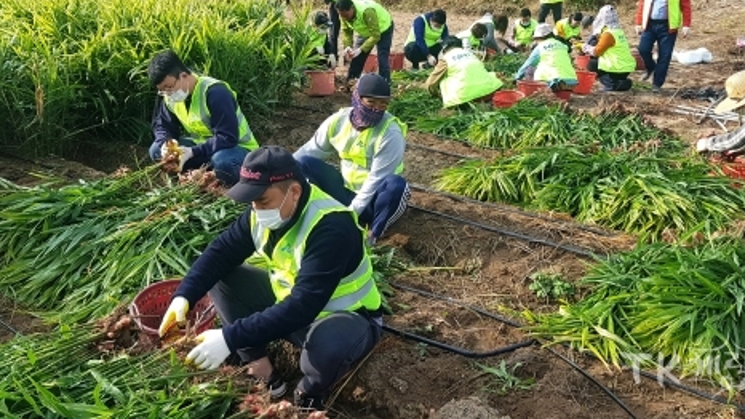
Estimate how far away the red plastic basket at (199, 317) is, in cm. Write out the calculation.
Edges: (132, 319), (209, 298)
Physical size ≈ 33.3 cm
Size in the image = sqrt((209 - 132)^2 + (319 - 298)^2) = 80 px
Focal length ≈ 740 px
Depth = focal length * physical size / size in the image = 740 * 33.3 / 80 = 308.0 cm
